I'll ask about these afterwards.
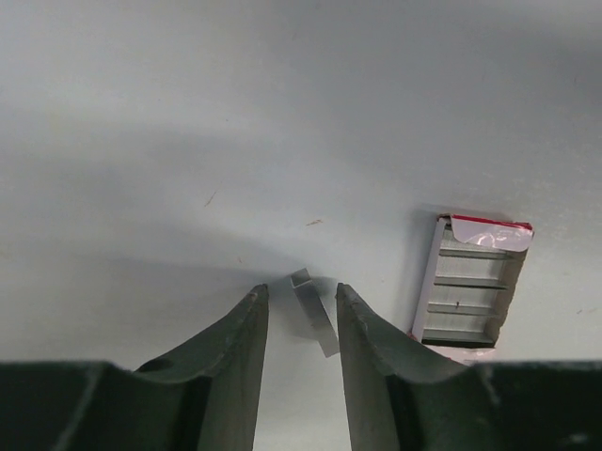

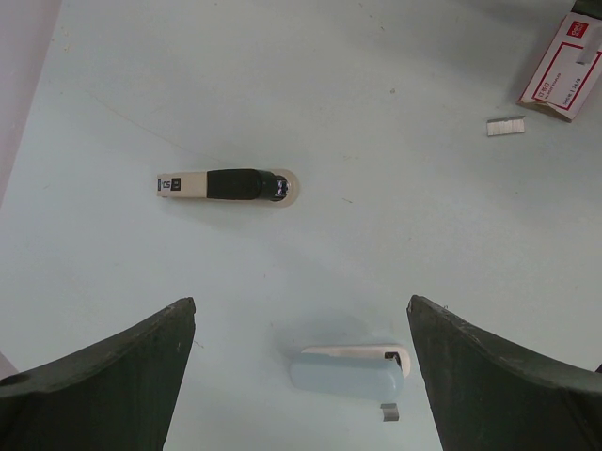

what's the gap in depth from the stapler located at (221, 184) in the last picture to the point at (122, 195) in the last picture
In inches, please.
approx. 4.3 inches
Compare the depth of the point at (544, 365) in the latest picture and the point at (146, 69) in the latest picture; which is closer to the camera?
the point at (544, 365) in the latest picture
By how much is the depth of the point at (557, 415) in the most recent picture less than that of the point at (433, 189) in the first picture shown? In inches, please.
3.3 inches
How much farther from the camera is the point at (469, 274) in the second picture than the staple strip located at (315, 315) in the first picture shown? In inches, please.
5.9 inches
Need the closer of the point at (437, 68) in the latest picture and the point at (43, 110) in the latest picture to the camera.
the point at (437, 68) in the latest picture
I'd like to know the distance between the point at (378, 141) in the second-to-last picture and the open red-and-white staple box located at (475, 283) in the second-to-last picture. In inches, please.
approx. 3.1 inches
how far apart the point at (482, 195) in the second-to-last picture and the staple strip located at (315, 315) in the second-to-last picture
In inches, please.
approx. 3.3 inches
